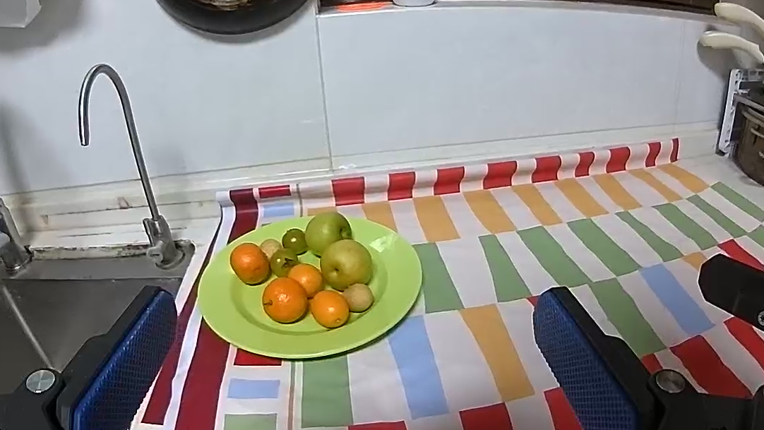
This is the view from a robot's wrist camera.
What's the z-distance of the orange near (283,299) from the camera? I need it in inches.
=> About 14.1 inches.
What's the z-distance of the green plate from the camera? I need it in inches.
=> About 15.2 inches.
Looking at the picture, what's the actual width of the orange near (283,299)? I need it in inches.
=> 1.6 inches or so.
